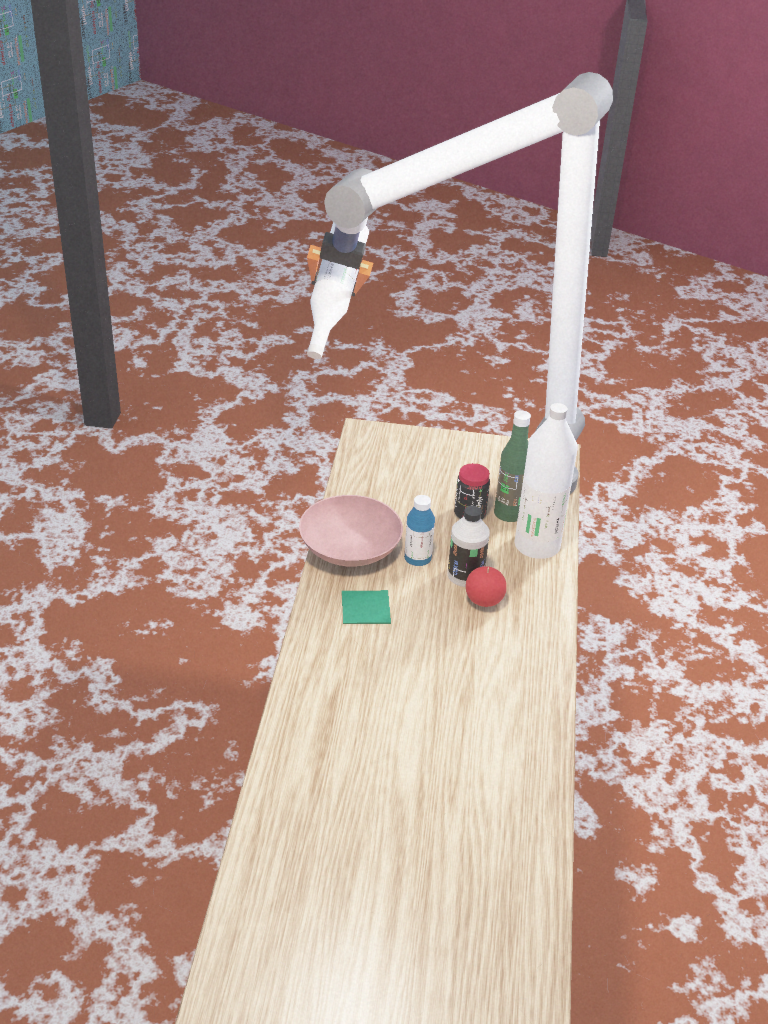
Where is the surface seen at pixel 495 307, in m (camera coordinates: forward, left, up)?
(4.332, -0.387, 0.710)

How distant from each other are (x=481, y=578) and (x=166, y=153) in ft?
11.843

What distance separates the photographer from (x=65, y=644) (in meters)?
2.962

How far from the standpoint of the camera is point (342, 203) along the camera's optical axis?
85.12 inches

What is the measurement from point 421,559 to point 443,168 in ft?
2.289

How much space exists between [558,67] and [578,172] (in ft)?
9.155

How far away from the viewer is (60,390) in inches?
149.89

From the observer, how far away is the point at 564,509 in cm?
229.8

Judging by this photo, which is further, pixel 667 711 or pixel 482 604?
pixel 667 711

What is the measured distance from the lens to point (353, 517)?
2.398 m

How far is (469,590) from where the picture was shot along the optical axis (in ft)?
7.259

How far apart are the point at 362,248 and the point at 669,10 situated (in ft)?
8.386

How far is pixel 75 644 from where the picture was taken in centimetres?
296.4

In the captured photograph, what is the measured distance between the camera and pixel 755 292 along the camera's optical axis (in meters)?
4.503

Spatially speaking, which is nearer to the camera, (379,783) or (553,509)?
(379,783)

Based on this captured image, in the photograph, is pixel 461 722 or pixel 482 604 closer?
pixel 461 722

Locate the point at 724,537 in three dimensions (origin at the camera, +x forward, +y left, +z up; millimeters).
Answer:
(3390, -925, -69)
